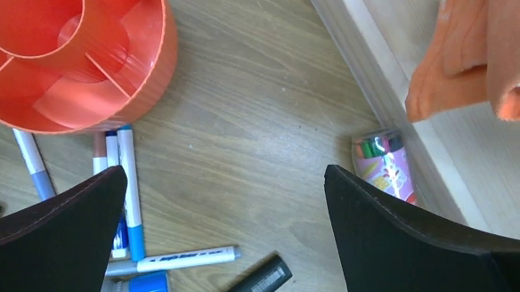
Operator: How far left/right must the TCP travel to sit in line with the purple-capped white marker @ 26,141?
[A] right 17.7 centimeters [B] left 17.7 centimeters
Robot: [B]
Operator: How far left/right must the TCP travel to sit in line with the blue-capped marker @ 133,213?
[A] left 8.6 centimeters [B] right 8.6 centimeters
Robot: [A]
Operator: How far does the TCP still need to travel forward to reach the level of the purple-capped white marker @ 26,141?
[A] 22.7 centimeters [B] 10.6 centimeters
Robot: [B]
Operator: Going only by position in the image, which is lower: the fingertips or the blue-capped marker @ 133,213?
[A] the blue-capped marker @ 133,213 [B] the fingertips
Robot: [A]
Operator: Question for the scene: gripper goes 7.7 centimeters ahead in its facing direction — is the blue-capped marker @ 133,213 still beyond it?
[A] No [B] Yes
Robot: [A]
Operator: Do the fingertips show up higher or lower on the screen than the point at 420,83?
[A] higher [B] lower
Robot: [B]
